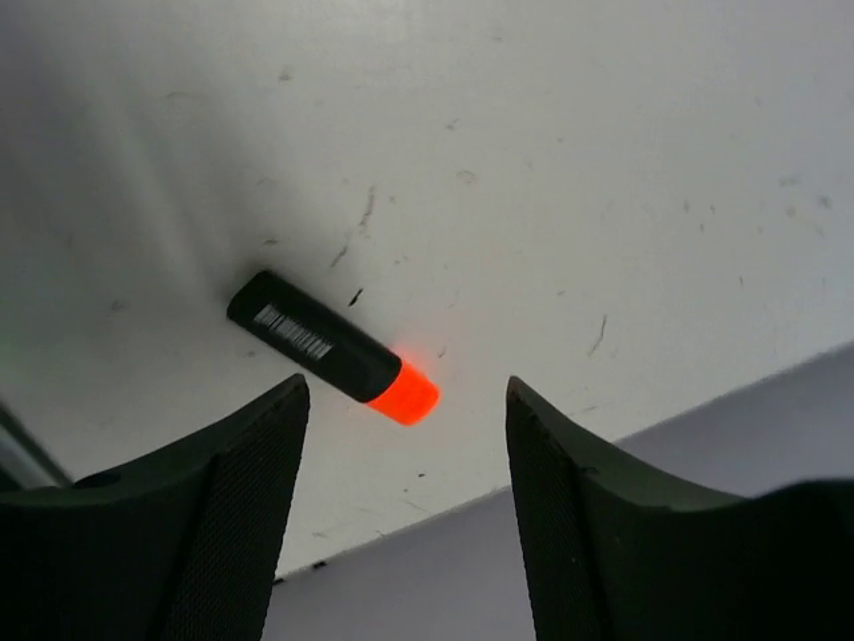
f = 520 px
What's the 3D distance the orange-capped highlighter at (298, 326) to the orange cap at (410, 397) (cm)? Round it. Reply in plain English. -> Straight-line distance, the orange-capped highlighter at (298, 326) to the orange cap at (410, 397): 7 centimetres.
Would a 1 centimetre slot accommodate the orange-capped highlighter widthwise? Return a boolean. -> false
Out of the orange-capped highlighter and the orange cap, which one is the farther away? Answer in a sentence. -> Of the orange-capped highlighter and the orange cap, the one farther from the camera is the orange cap.
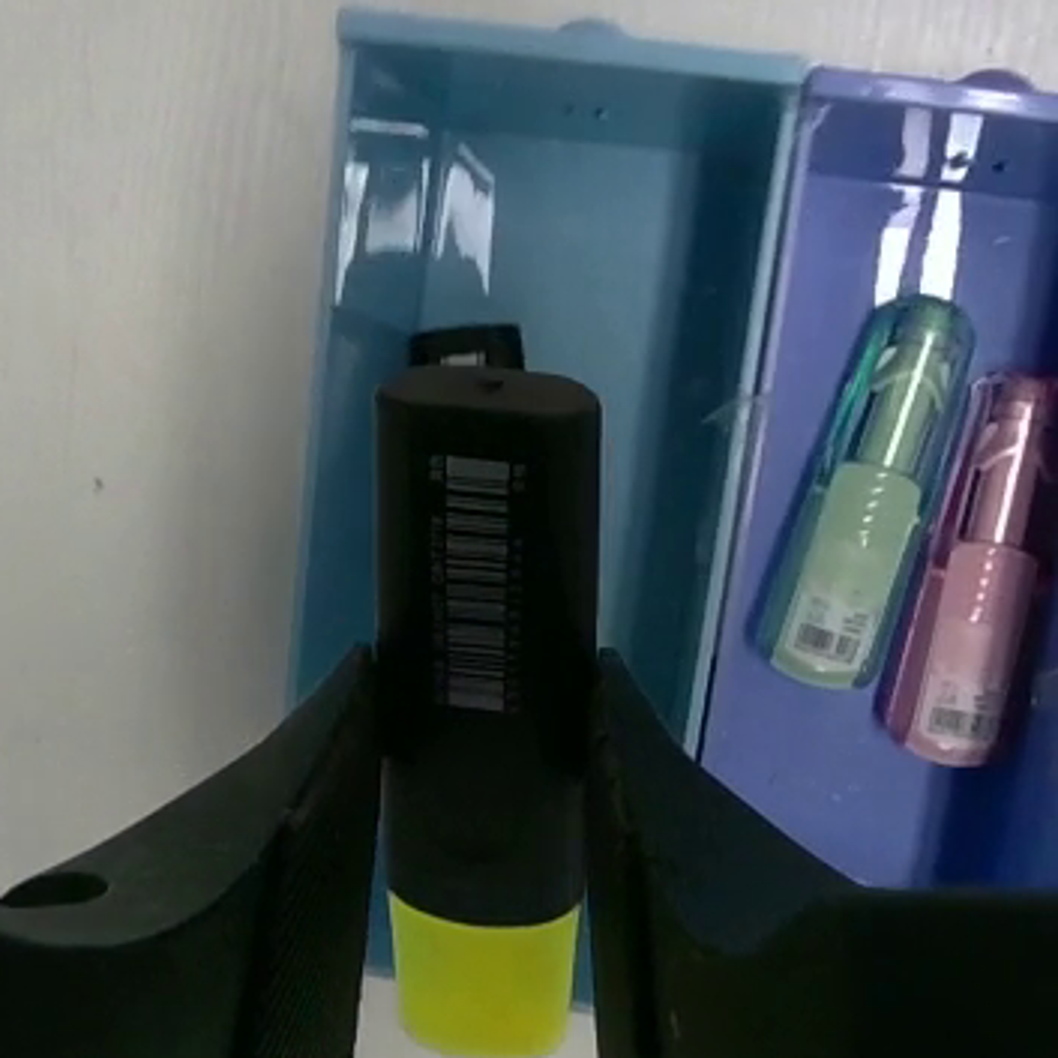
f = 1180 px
Would a 4 centimetres slot accommodate the green-capped highlighter widthwise? Return a boolean. -> true
